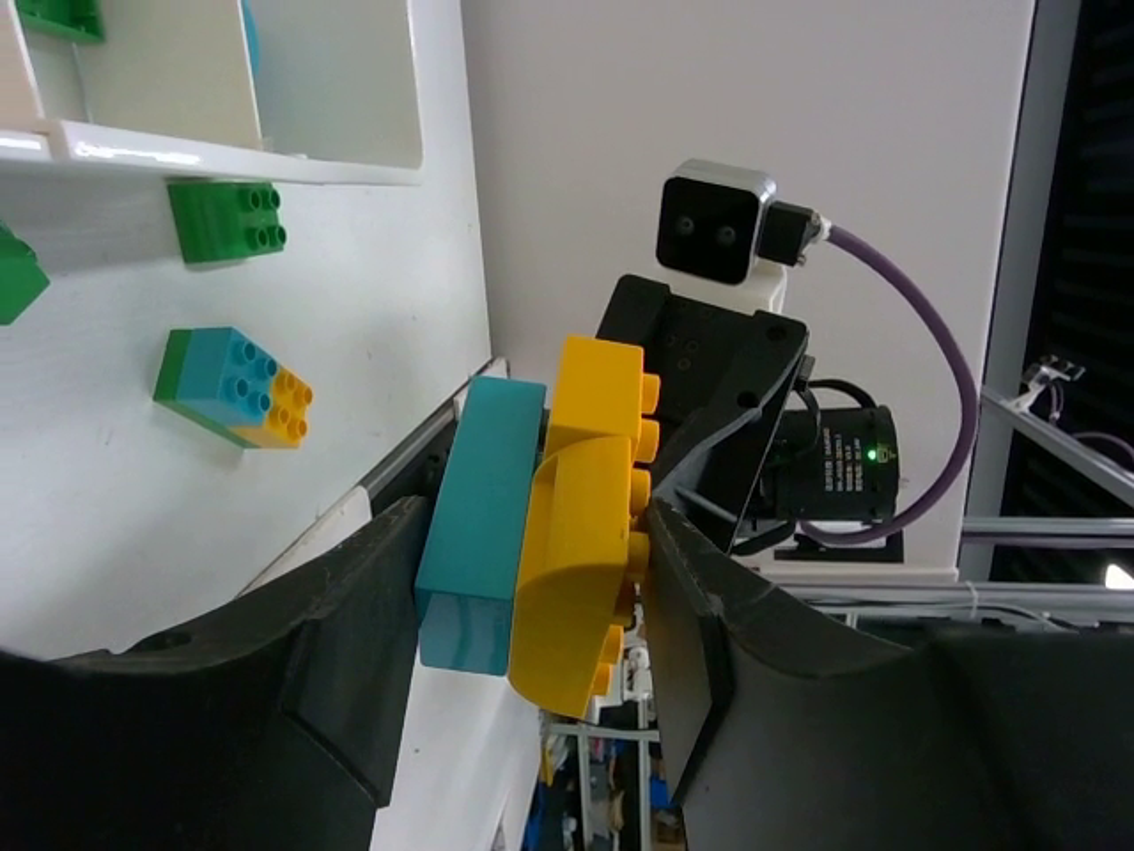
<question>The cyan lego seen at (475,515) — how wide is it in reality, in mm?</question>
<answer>Close to 18 mm.</answer>
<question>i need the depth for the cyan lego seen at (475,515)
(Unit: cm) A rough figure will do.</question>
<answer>14 cm from the camera.</answer>
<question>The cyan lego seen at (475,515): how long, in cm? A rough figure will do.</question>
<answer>around 7 cm</answer>
